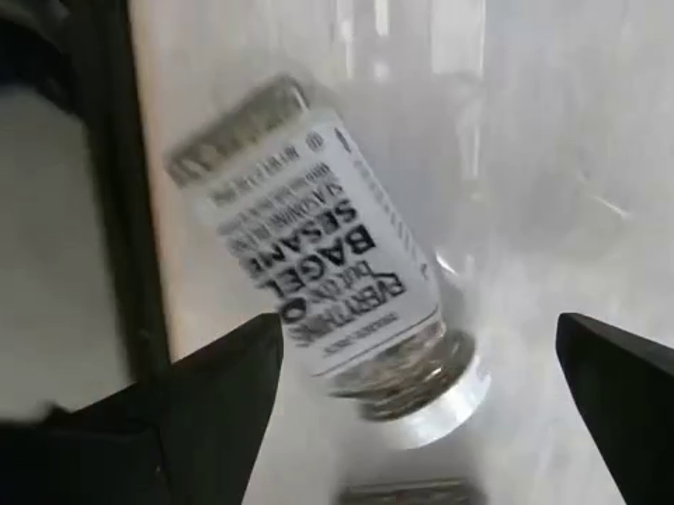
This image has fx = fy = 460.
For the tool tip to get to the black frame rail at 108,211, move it 4.4 inches to the left, 0.4 inches up and 2.7 inches forward.
